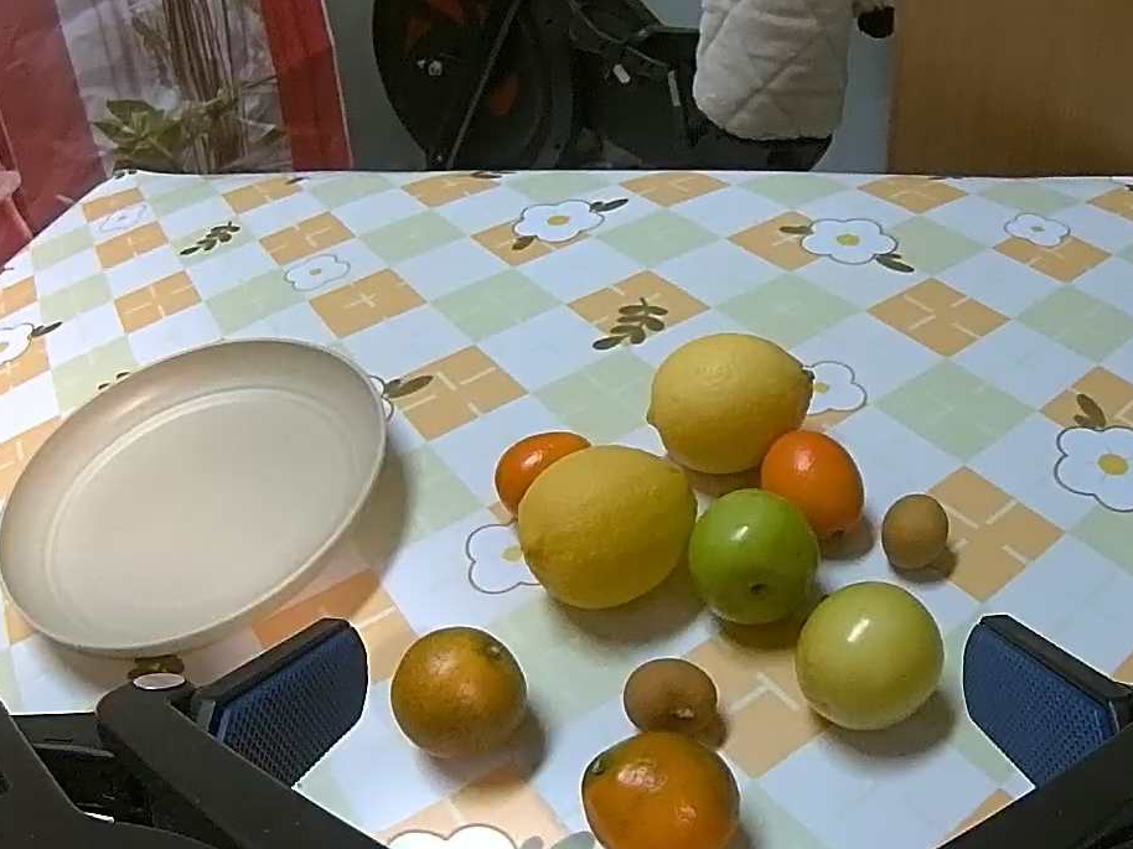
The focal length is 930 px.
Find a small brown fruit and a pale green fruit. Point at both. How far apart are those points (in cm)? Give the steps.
Small brown fruit: pixel (668, 698), depth ≈ 28.2 cm
Pale green fruit: pixel (870, 655), depth ≈ 27.1 cm
Gap across the image ≈ 6.4 cm
Depth gap = 28.2 - 27.1 = 1.1 cm
Total distance = √(gap across the image² + depth gap²) = √(6.4² + 1.1²) = 6.5 cm
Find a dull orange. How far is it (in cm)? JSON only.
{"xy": [458, 689], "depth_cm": 27.5}
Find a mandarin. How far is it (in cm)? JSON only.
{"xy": [662, 797], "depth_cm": 23.9}
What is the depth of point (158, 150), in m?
1.062
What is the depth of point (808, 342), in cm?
46.1
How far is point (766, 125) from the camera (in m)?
0.946
